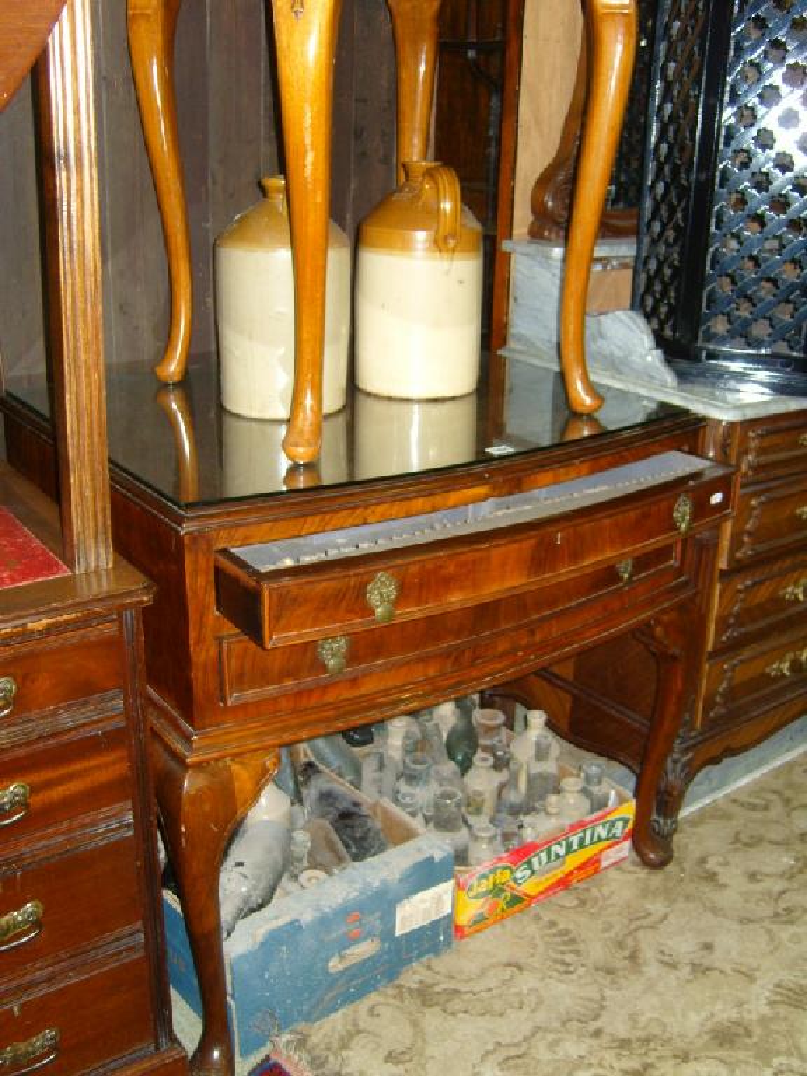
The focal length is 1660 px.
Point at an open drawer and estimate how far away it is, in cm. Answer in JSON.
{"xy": [464, 549], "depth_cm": 217.1}
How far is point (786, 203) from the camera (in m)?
2.777
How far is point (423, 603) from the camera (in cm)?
217.2
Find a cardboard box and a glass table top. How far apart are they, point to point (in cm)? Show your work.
Cardboard box: at (328, 937), depth ≈ 251.8 cm
Glass table top: at (353, 435), depth ≈ 242.0 cm
Difference in the image plane ≈ 75.6 cm
Depth difference = 251.8 − 242.0 = 9.8 cm
Straight-line distance = √(difference in the image plane² + depth difference²) = √(75.6² + 9.8²) = 76.2 cm
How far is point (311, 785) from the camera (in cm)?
287.5
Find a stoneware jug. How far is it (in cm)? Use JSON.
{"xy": [272, 310], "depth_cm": 242.9}
